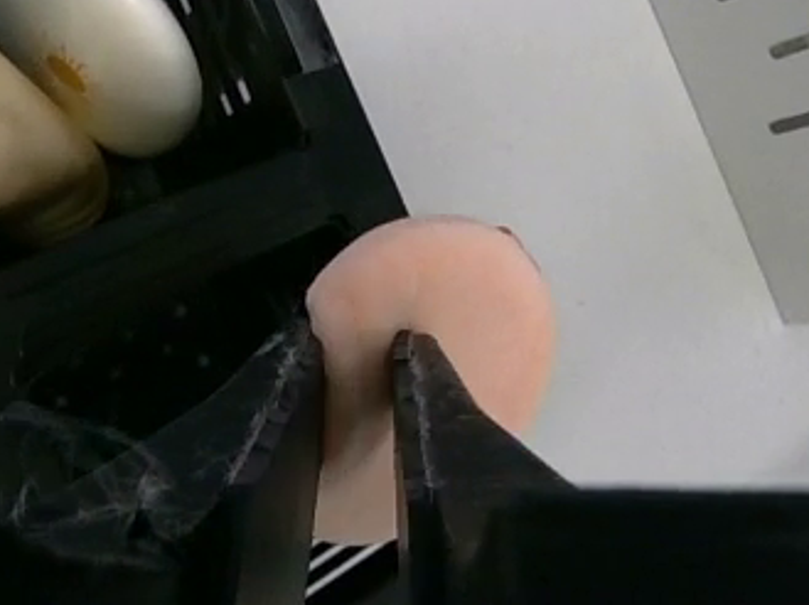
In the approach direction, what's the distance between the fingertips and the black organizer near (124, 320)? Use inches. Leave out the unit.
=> 1.0
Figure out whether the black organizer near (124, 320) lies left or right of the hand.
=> left
